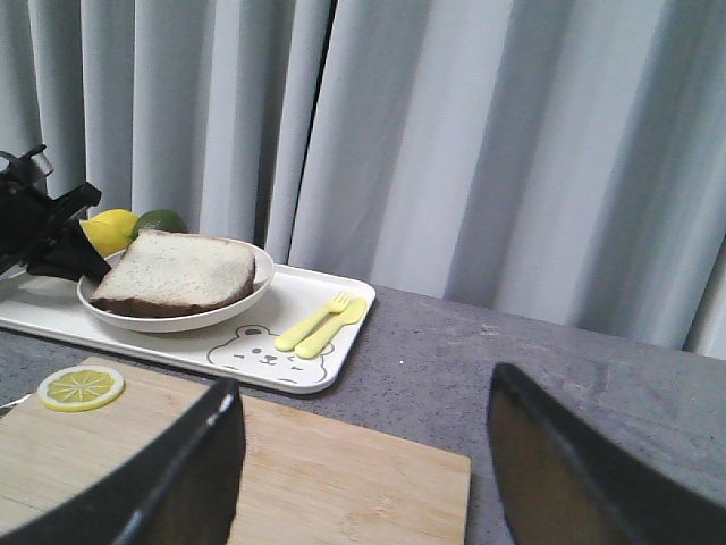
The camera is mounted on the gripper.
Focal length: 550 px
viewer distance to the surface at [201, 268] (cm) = 58
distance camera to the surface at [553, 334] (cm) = 68
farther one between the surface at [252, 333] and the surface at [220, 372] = surface at [252, 333]
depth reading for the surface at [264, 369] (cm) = 52
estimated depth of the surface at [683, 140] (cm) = 66
